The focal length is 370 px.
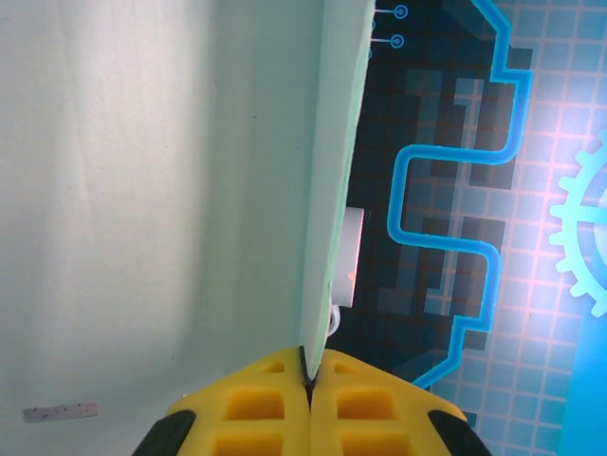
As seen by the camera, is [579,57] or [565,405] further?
[565,405]

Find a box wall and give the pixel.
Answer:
(161,190)

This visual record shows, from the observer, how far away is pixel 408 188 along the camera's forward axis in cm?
49.3

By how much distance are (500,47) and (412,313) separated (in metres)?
0.36

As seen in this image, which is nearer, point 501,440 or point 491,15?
point 491,15

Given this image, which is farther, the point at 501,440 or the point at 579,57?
the point at 501,440

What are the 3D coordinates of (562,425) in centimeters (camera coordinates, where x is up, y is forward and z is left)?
(-25.4, 48.5, -34.0)

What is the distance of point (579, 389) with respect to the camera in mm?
479

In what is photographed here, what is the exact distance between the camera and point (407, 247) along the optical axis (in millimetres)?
499

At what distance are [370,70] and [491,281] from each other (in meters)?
0.32

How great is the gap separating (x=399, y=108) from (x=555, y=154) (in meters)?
0.20

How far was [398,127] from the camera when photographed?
0.49 meters

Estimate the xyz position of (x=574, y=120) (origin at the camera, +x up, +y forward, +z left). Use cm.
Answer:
(13.9, 45.8, -33.6)

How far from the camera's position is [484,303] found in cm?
49.0

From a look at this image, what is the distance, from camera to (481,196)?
1.575 ft

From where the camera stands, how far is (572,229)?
0.47 meters

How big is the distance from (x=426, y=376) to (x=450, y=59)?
42.1cm

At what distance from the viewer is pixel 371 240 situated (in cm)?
50.5
